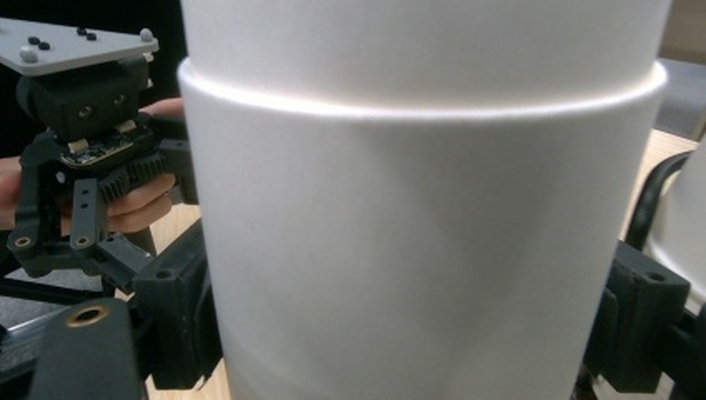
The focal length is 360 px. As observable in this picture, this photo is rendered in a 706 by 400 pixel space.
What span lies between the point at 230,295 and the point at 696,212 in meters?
0.140

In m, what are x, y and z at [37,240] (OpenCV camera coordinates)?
(-0.141, 0.018, 0.161)

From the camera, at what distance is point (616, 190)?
1.86 inches

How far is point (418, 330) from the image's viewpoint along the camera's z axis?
49mm

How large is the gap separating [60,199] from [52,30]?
85 mm

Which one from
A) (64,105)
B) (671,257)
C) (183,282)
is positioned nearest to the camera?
(183,282)

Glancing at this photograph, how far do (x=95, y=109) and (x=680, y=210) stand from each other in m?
0.260

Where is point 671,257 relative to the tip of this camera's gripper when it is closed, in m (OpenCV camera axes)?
(0.099, 0.013, 0.009)

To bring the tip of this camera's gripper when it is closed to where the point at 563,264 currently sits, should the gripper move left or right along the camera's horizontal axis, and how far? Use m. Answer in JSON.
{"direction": "right", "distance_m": 0.019}

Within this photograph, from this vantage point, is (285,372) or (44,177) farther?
(44,177)

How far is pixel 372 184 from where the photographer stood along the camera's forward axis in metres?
0.041

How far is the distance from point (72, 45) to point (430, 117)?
211mm

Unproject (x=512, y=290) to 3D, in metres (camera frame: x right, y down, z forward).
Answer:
(0.021, 0.012, 0.048)

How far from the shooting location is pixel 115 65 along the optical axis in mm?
195

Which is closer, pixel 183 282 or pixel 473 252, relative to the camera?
pixel 473 252

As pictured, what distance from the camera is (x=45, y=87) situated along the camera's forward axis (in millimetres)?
172

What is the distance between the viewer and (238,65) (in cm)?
4.2

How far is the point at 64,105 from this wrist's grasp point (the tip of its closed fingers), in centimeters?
17.1

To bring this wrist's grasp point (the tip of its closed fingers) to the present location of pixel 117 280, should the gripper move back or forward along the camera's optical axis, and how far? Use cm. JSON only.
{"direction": "forward", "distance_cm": 4.8}

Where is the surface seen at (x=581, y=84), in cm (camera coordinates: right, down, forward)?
(2.5, -1.3, 4.0)

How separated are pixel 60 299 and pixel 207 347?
4.187 ft

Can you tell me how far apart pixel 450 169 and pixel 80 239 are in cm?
18.6

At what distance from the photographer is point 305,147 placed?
0.041 metres

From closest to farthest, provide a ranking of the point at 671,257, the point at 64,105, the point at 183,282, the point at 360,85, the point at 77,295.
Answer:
the point at 360,85 < the point at 183,282 < the point at 671,257 < the point at 64,105 < the point at 77,295

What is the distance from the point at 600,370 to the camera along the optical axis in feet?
0.244

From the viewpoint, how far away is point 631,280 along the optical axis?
0.067 m

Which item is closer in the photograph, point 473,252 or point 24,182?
point 473,252
